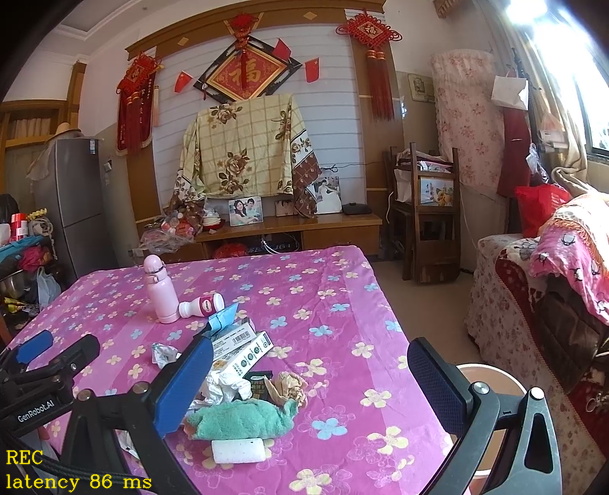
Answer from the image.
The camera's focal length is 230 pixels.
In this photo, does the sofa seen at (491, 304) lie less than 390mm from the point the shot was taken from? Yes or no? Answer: No.
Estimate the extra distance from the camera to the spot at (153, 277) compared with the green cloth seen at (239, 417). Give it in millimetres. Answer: 235
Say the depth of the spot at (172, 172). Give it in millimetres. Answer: 1604
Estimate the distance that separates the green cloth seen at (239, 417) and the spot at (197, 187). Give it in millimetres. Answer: 1749
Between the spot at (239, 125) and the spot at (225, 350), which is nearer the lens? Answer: spot at (225, 350)
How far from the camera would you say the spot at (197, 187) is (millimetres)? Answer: 1574
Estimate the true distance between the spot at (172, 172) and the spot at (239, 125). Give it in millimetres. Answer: 709
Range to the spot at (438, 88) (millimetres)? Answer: 1142
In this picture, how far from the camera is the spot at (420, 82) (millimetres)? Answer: 1354
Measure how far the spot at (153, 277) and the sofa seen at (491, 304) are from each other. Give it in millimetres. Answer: 1103
